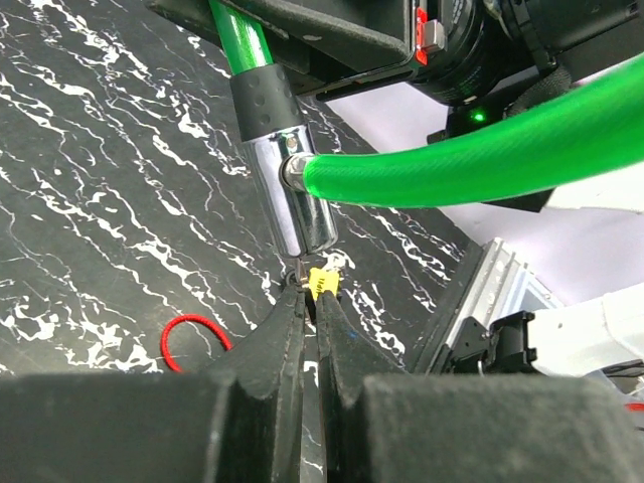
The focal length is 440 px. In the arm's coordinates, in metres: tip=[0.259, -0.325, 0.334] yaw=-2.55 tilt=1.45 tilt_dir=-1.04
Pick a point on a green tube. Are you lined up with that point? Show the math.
Green tube: at (240, 30)
Going straight down, the gripper lands at: (152, 433)
Gap right in the picture ~ -0.046 m, after correcting for the viewing angle (in raw pixels, the point is right of the landing spot)
Gap up in the picture ~ 0.054 m
Picture right, in the arm's axes = (cos(yaw), sin(yaw)) = (cos(-2.55), sin(-2.55)) = (-0.830, -0.558)
Picture up, in the arm's axes = (-sin(yaw), cos(yaw)) = (0.558, -0.830)
Move = gap right * picture right + gap up * picture up = -0.046 * (-0.830, -0.558) + 0.054 * (0.558, -0.830) = (0.068, -0.019) m
Goal = tip + move = (0.259, -0.325) + (0.068, -0.019) = (0.327, -0.344) m
Length of the move = sqrt(0.068**2 + (-0.019)**2) = 0.071 m
Lined up (within 0.02 m)? 0.071 >= 0.02, so no
